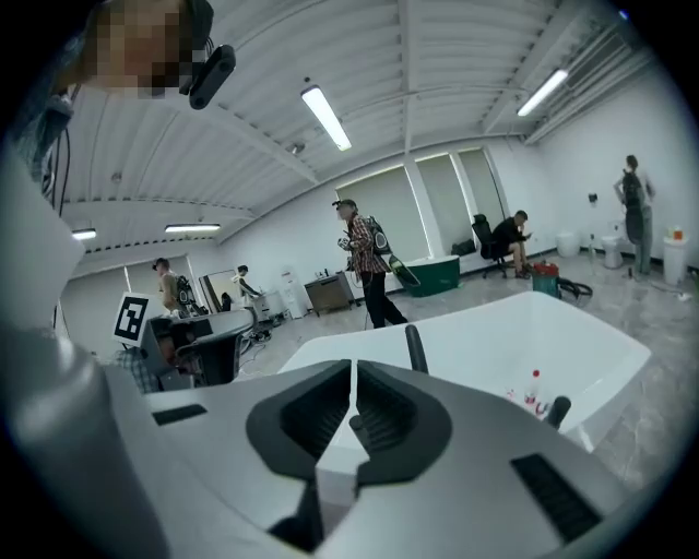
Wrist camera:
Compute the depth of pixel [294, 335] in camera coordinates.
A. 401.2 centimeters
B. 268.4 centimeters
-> B.
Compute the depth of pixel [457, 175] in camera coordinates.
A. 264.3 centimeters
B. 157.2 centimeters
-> A.
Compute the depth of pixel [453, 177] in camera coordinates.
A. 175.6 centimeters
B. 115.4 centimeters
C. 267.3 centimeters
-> C.
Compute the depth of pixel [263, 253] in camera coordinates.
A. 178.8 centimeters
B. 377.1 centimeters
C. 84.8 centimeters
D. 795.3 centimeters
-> B.
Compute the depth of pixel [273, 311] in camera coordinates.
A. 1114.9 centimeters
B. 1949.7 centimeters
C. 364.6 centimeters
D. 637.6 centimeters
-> C.
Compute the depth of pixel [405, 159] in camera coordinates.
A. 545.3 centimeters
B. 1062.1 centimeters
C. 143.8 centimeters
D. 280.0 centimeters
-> D.
